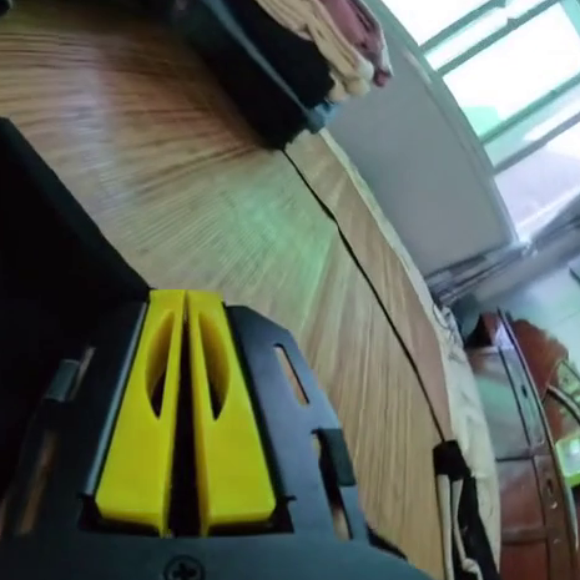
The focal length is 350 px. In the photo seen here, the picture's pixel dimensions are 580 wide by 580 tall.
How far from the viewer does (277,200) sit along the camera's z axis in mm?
547

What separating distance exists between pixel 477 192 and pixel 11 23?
2.642m

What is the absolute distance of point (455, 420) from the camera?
117.7 centimetres

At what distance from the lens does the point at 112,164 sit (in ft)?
0.836

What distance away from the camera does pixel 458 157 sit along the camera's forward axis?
7.265ft

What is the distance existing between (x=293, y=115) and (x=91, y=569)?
683 mm

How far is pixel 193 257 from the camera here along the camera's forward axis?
0.298m

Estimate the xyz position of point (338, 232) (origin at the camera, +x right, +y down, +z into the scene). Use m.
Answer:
(0.108, -0.123, 0.769)

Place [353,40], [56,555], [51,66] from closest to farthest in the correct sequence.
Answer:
[56,555] < [51,66] < [353,40]

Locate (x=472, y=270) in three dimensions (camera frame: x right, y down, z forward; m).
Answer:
(1.336, -0.146, 2.456)

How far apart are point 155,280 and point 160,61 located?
39.7cm

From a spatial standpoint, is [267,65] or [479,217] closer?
[267,65]

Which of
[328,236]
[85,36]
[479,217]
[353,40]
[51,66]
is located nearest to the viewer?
[51,66]

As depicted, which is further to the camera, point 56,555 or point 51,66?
point 51,66

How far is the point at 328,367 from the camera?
44.0 centimetres

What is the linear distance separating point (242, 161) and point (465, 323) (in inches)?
92.29

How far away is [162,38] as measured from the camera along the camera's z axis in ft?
1.638

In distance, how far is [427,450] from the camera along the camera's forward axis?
71.8 centimetres

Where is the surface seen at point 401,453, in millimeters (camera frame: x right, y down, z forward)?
(201, 268, 559)

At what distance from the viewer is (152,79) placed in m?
0.391

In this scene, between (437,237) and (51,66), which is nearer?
(51,66)

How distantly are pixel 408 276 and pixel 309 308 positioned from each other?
3.635 ft

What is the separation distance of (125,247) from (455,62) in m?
2.638
